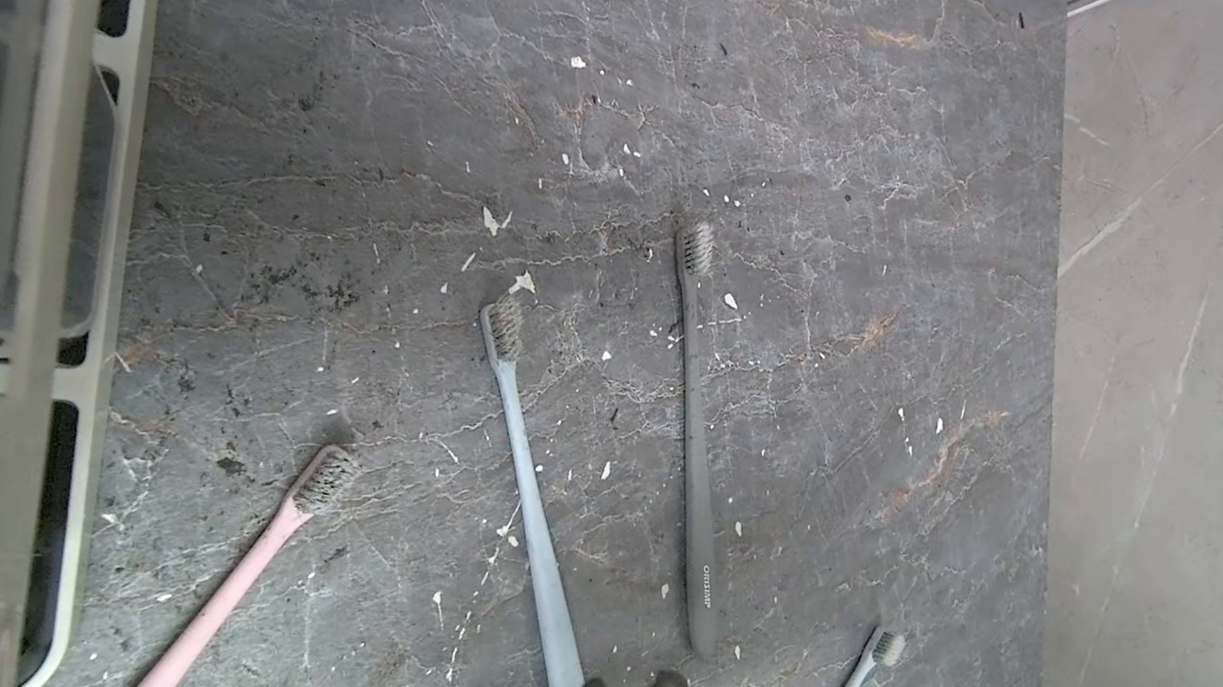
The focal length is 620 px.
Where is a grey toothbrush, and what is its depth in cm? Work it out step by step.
Location: (694, 236)
Endpoints: (694, 225), (703, 656)
Size in pixels = √((703 − 694)² + (656 − 225)²) = 431 px
True size ≈ 18.5 cm
Distance from the camera = focal length × true size / size in pixels = 620 × 18.5 / 431 = 26.6 cm
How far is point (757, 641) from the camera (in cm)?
31.3
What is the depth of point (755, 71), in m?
0.314
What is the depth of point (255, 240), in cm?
18.7
